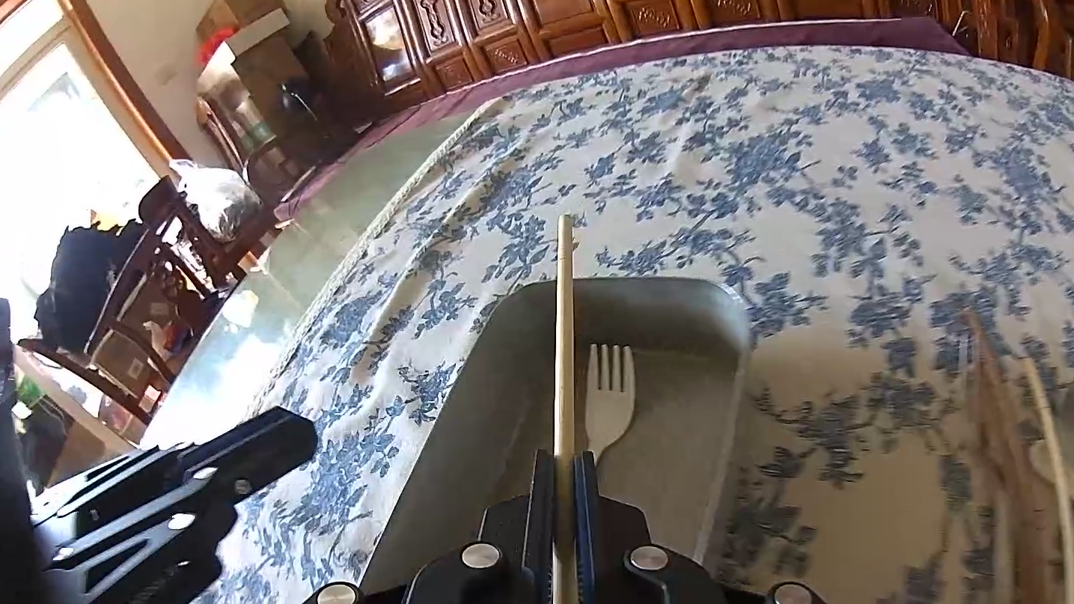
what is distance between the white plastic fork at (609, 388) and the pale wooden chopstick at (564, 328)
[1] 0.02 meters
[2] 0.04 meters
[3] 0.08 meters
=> [3] 0.08 meters
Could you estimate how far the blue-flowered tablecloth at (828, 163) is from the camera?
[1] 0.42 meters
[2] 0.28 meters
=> [2] 0.28 meters
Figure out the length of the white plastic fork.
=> 0.05 meters.
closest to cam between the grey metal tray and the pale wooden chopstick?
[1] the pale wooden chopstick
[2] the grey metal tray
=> [1] the pale wooden chopstick
